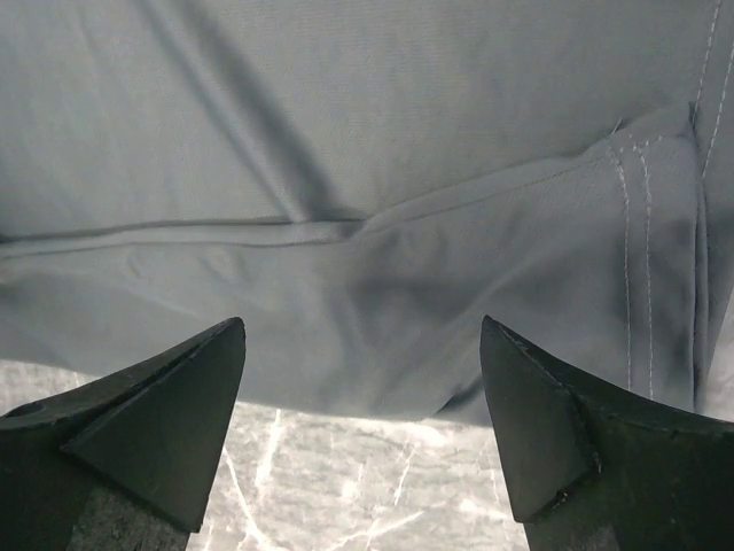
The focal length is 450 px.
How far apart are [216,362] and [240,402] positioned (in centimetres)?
14.6

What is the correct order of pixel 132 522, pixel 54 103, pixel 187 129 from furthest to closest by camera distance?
pixel 54 103 > pixel 187 129 > pixel 132 522

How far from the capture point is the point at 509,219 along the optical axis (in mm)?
164

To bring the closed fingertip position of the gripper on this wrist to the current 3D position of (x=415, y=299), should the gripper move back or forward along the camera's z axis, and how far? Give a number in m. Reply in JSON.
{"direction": "forward", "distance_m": 0.041}

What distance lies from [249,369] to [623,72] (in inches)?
8.26

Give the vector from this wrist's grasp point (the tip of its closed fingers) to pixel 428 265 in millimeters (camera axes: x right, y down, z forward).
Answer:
(27, -21, 33)

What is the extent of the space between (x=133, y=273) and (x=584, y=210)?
0.225 m

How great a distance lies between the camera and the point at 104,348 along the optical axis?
28.3 centimetres

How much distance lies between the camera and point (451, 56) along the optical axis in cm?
15.1

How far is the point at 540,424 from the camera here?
3.63 inches

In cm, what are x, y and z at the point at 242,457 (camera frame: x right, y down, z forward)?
(-8.2, 11.3, 27.5)

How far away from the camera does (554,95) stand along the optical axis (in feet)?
0.474

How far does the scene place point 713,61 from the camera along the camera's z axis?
5.01 inches

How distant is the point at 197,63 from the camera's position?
0.185m

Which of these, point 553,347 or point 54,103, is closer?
point 553,347

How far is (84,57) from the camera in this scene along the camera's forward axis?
0.204 meters

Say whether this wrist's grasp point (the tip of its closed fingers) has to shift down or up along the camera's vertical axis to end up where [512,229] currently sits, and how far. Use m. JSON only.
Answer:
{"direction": "up", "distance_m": 0.035}

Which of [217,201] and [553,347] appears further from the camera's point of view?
[217,201]

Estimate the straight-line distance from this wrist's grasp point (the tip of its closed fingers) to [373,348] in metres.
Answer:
0.061

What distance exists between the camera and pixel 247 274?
0.217 metres

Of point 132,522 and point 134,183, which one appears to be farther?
point 134,183

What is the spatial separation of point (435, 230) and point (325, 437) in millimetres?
134

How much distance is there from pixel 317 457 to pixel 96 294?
0.160 meters

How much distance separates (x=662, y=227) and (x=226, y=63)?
17.3cm

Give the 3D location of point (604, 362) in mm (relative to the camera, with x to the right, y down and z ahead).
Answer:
(88, 34, 172)

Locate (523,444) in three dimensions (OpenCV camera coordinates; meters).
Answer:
(0.034, 0.040, 0.103)

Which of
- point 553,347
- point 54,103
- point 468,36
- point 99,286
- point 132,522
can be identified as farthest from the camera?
point 99,286
